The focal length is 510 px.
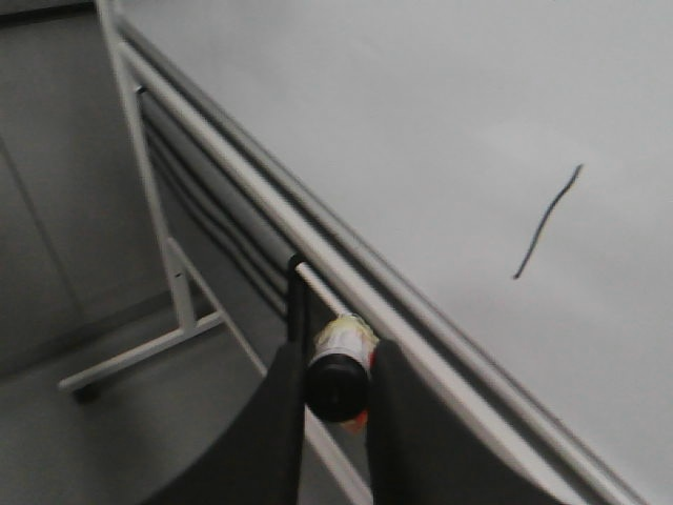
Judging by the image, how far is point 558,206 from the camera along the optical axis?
236mm

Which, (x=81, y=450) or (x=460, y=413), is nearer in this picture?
(x=460, y=413)

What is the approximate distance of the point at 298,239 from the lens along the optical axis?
0.474 metres

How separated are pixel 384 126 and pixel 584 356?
0.551 ft

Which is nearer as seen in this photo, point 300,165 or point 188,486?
point 188,486

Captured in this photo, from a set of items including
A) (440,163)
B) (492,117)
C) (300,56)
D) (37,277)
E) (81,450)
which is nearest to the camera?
(492,117)

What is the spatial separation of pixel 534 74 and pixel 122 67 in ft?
2.152

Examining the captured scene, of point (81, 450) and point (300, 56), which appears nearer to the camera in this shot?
point (300, 56)

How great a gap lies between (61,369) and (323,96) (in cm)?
113.6

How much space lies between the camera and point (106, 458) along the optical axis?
3.577ft

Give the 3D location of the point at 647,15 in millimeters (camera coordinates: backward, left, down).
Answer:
(-178, -105, -78)

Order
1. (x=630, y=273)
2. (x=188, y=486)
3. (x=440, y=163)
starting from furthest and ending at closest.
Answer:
(x=440, y=163)
(x=630, y=273)
(x=188, y=486)

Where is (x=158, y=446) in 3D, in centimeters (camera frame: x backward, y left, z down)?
(-111.9, 39.4, 44.1)

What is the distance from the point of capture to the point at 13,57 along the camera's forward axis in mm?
735

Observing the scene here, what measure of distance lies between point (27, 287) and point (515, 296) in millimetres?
1030

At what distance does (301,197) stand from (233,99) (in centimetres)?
12.3

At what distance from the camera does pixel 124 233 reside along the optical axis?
106.6 cm

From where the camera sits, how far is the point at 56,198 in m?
0.924

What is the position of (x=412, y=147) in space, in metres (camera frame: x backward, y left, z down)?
(-0.302, -0.042, -0.055)

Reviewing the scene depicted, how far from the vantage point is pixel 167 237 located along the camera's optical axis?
97.2 cm

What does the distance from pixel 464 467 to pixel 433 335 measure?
304 mm

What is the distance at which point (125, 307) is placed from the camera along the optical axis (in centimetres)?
121.9

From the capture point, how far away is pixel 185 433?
1.144 metres
